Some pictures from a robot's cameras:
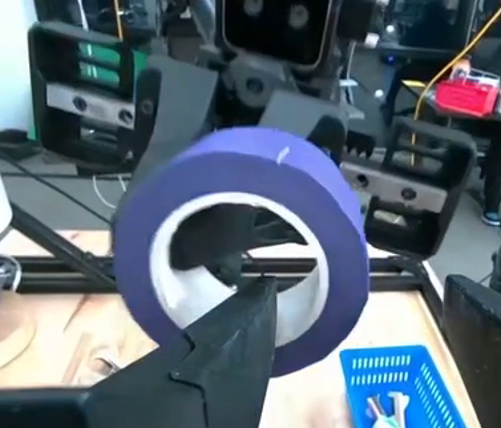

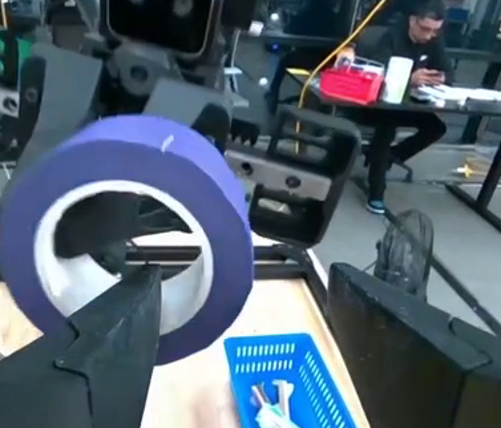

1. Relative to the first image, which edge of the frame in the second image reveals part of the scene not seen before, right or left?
right
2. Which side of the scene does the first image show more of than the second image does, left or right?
left
